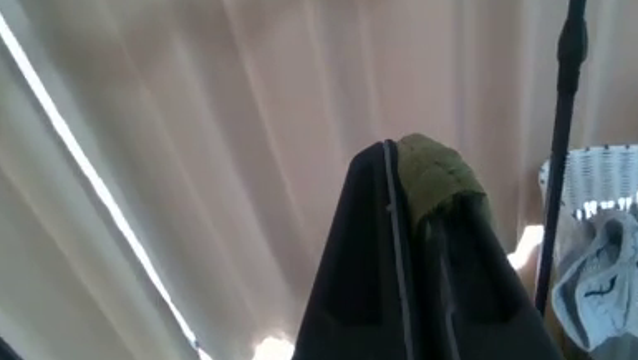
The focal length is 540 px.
Operator: Estimate depth: pixel (630, 50). Use a full sentence.
Robot: The camera sees pixel (630, 50) at a depth of 106.6 centimeters.
Operator: Estimate depth: pixel (77, 231). Use a full sentence.
Robot: The camera sees pixel (77, 231) at a depth of 88.3 centimeters.
Operator: Estimate depth: pixel (476, 156). Use a full sentence.
Robot: The camera sees pixel (476, 156) at a depth of 110.1 centimeters.
